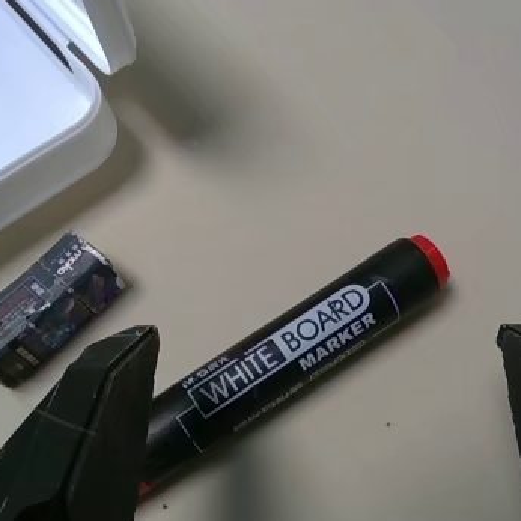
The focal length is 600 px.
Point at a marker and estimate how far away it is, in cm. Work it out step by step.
Pixel: (291, 351)
Edges: (261, 328), (302, 389)
Span in the image = √((302 − 261)² + (389 − 328)²) = 73 px
True span ≈ 1.8 cm
Depth = focal length × true span ÷ span in the image = 600 × 1.8 ÷ 73 = 14.8 cm
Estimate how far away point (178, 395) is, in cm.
14.0
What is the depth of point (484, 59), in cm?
19.4
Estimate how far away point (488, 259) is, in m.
0.17
